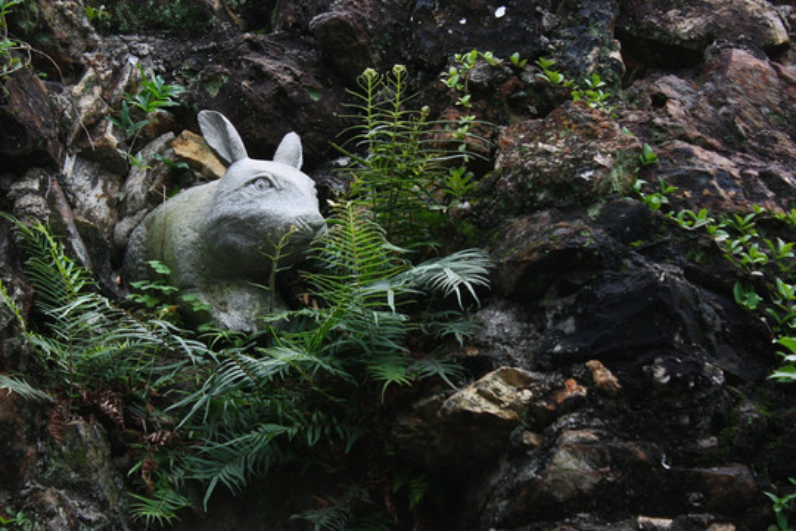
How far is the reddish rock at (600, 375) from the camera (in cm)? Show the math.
Endpoints: (586, 361), (616, 394)
Actual size ≈ 15.9 cm
Apparent size = √((616 - 586)² + (394 - 361)²) = 45 px
Focal length ≈ 780 px
Depth = focal length · actual size / apparent size = 780 · 15.9 / 45 = 275.6 cm
